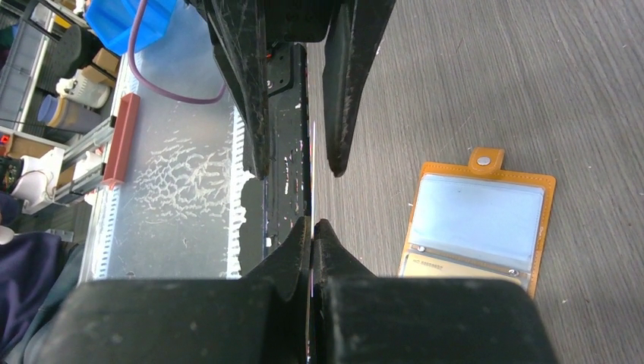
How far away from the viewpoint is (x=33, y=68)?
3.036 m

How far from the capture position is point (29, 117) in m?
3.003

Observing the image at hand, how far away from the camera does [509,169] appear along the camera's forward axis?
0.268 meters

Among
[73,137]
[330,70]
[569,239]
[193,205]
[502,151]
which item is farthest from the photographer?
[73,137]

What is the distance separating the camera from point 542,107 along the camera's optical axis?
0.265m

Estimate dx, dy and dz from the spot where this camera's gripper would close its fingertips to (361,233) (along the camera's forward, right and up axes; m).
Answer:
(0.182, 0.046, -0.029)

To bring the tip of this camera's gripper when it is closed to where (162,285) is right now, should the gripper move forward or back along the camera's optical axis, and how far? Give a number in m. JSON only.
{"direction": "back", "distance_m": 0.116}

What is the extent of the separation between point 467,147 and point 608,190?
0.337 ft

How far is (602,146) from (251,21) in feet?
0.855

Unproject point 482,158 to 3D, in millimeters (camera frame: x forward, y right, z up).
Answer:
(254, 128, 21)

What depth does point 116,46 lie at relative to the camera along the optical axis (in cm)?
74.1

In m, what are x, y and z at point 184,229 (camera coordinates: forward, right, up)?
(0.501, -0.205, -0.066)

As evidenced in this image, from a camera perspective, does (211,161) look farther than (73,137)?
No

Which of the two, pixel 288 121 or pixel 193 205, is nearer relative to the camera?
pixel 288 121

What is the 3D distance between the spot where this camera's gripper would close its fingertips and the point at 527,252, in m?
0.182

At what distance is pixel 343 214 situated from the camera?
349 mm

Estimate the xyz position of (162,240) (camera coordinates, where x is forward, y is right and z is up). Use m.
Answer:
(0.527, -0.250, -0.088)

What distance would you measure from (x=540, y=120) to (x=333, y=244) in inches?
9.63

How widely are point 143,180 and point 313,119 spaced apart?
1.280 feet

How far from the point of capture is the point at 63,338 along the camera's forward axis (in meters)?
0.030

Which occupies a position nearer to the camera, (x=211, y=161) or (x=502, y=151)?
(x=502, y=151)

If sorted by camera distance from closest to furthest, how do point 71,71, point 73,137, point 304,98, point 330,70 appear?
point 330,70 < point 304,98 < point 71,71 < point 73,137

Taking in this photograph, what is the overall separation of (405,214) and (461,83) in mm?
135

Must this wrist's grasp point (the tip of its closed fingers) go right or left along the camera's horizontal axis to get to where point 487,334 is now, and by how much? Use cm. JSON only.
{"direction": "right", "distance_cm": 1.9}

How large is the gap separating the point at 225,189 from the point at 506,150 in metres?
0.350

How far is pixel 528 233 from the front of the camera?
0.790 feet

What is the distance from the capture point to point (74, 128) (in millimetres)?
3019
